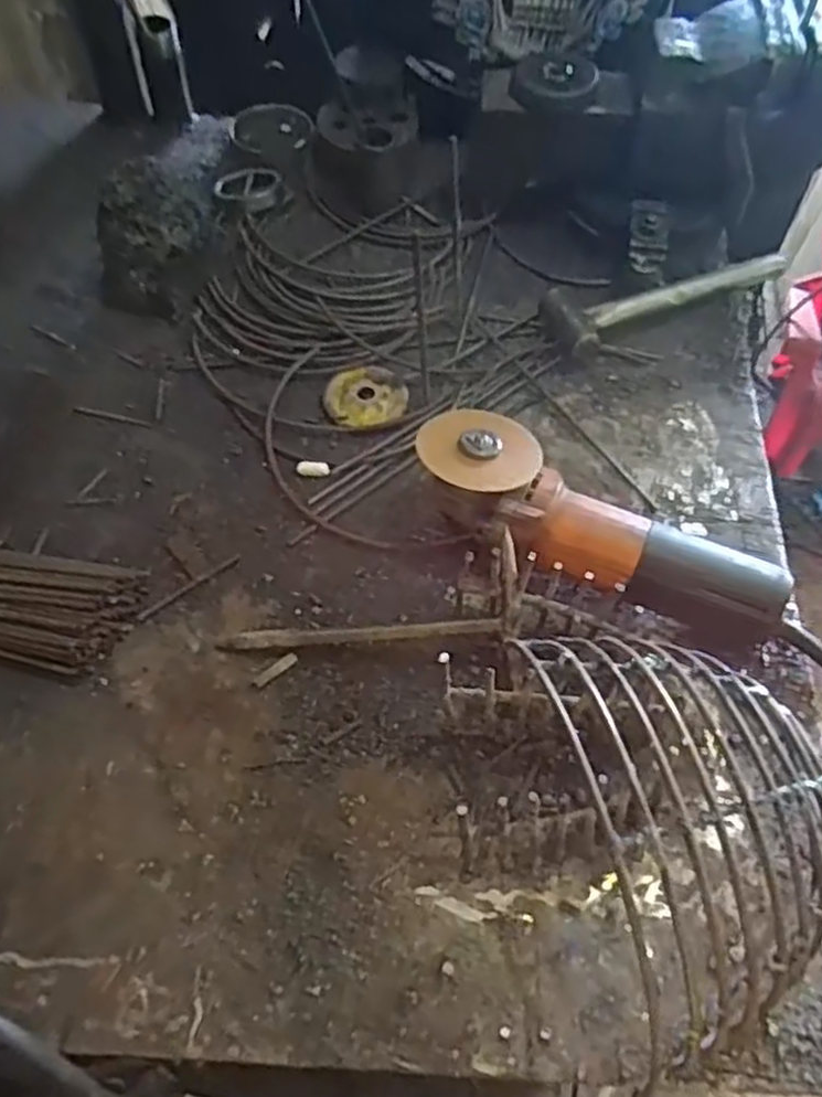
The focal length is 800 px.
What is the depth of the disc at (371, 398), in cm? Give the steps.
Edge pixels: (322, 397), (409, 397)
Actual size across the line of sight ≈ 7.8 cm
Size in pixels = 409 − 322 = 87 px
Depth = focal length × actual size ÷ size in pixels = 800 × 7.8 ÷ 87 = 71.7 cm
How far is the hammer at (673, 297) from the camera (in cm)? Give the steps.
Edge pixels: (539, 310), (786, 268)
Actual size across the line of sight ≈ 24.0 cm
Size in pixels = √((786 − 539)² + (310 − 268)²) = 251 px
Depth = focal length × actual size ÷ size in pixels = 800 × 24.0 ÷ 251 = 76.5 cm
